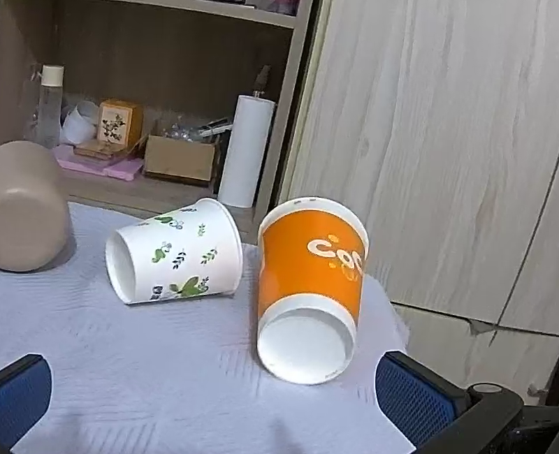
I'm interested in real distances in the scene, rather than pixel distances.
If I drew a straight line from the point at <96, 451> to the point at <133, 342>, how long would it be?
9.9 centimeters.
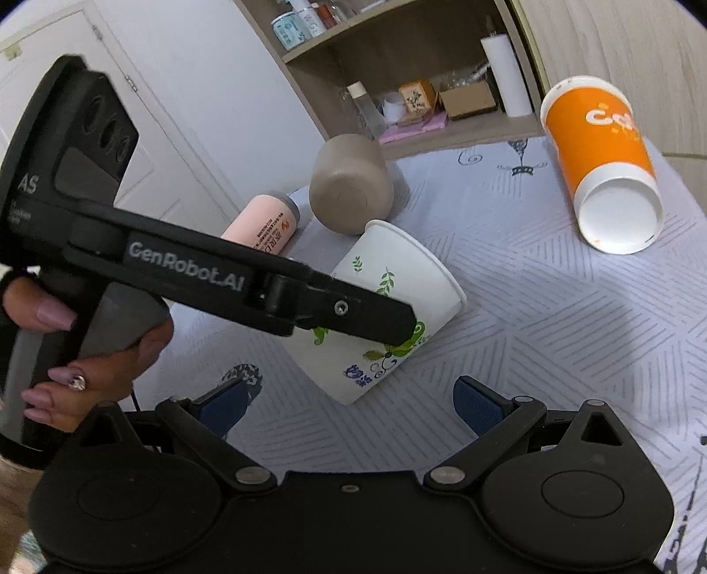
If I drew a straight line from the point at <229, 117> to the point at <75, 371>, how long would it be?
138.2 centimeters.
